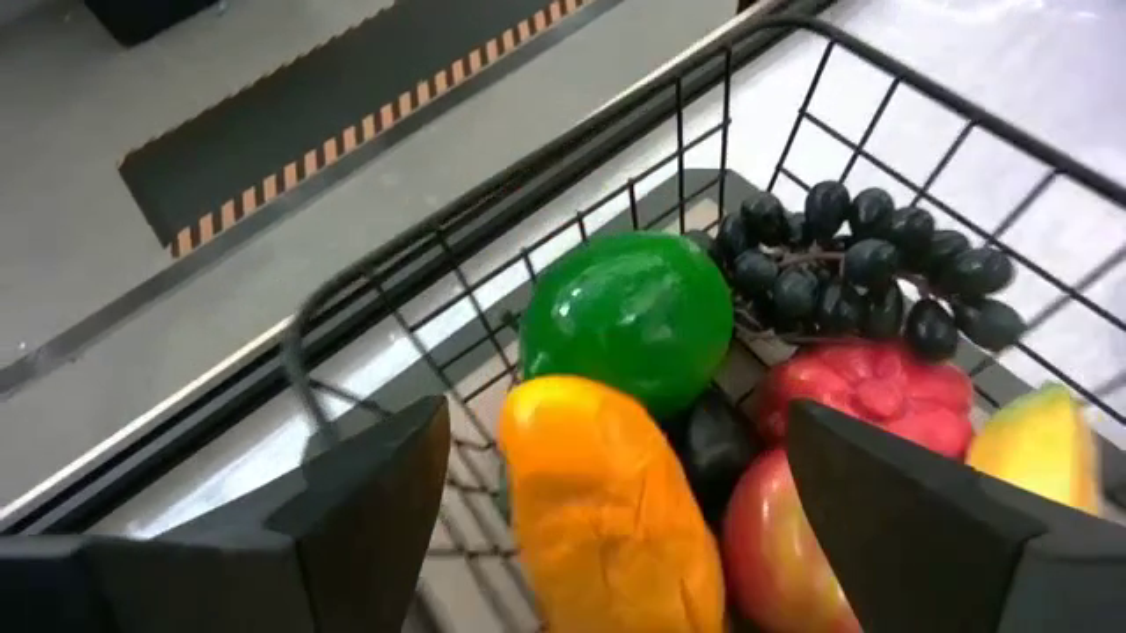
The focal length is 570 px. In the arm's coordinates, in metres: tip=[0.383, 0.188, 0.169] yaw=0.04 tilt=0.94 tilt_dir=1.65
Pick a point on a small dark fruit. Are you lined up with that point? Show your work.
Small dark fruit: pixel (933, 331)
Going straight down, the gripper lands at: (619, 469)
Error right in the image ≈ 0.115 m
Error up in the image ≈ 0.063 m
Image right, in the arm's axes = (cos(yaw), sin(yaw)) = (cos(0.04), sin(0.04)) = (0.999, 0.040)
Image up, in the arm's axes = (-sin(yaw), cos(yaw)) = (-0.040, 0.999)
Move = error right · image right + error up · image up = 0.115 · (0.999, 0.040) + 0.063 · (-0.040, 0.999) = (0.112, 0.068) m
New position = tip + move = (0.383, 0.188) + (0.112, 0.068) = (0.495, 0.256) m
Distance to move = √(0.112² + 0.068²) = 0.131 m
Lined up (within 0.02 m)? 0.131 ≥ 0.02, so no
